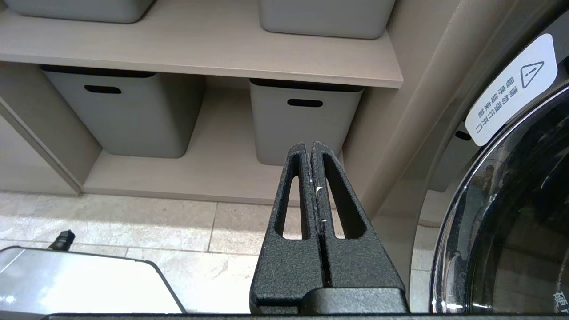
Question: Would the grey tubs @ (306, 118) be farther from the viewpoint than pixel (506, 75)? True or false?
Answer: true

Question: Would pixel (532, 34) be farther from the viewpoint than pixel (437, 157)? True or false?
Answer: false

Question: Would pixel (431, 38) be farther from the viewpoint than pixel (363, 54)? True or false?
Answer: false

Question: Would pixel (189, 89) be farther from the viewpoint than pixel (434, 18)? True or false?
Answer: true

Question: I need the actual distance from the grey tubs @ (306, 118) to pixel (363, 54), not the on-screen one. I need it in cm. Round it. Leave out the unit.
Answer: 22

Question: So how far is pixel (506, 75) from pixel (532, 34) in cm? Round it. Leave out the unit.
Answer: 3

